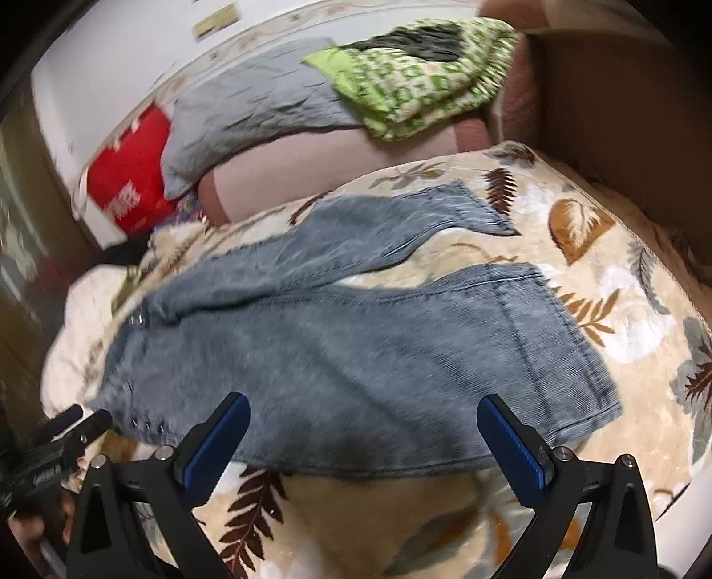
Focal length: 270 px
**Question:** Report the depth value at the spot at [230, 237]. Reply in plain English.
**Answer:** Looks like 54.7 cm.

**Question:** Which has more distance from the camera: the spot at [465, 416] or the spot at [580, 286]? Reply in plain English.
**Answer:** The spot at [580, 286] is further away.

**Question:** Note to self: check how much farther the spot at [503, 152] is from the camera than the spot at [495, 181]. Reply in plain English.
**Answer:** Approximately 8.5 cm.

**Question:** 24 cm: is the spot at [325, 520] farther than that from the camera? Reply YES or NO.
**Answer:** NO

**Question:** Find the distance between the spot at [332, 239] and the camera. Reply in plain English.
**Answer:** 34.9 cm, roughly.

